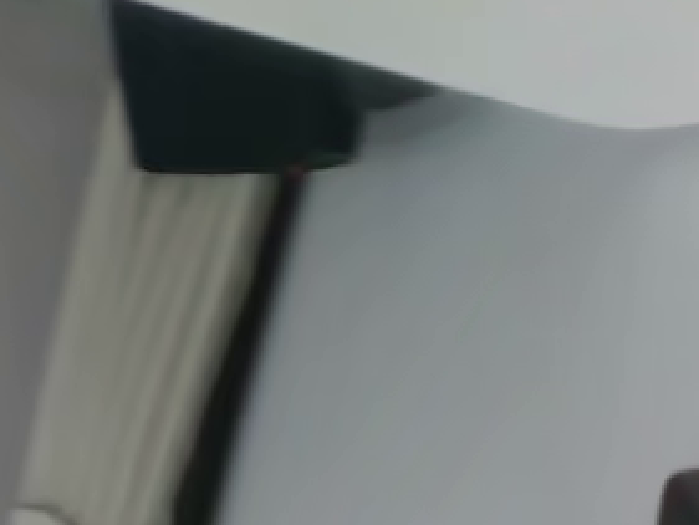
Measured from the camera, the point at (x=150, y=431) is 128.1 centimeters away.
Straight-line distance, the point at (x=332, y=207) to the point at (x=381, y=217): 11.9 centimeters.
From where the picture was taken, the point at (x=359, y=332) is about 107.0 centimeters away.
Comparing how far the point at (x=210, y=297) and the point at (x=538, y=75) are from the camera, the nearer is the point at (x=538, y=75).
